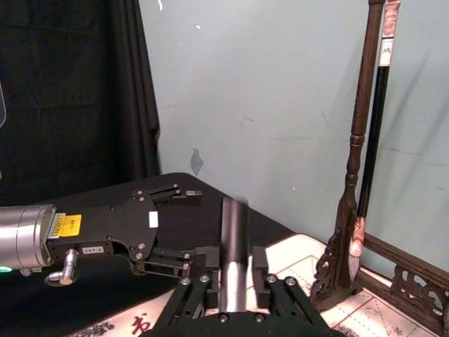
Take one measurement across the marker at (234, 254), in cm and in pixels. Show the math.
True size ≈ 1.6 cm
Opposite edges: (220, 254), (248, 255)
Size in the image = √((248 - 220)² + (255 - 254)²) = 28 px
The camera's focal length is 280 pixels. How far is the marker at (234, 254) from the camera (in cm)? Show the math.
Distance from the camera = focal length · true size / size in the image = 280 · 1.6 / 28 = 16.0 cm
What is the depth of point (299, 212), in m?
0.47
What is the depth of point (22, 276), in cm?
38.9
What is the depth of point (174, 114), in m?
0.78
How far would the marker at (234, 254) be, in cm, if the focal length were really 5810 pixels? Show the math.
Distance from the camera = focal length · true size / size in the image = 5810 · 1.6 / 28 = 332.0 cm
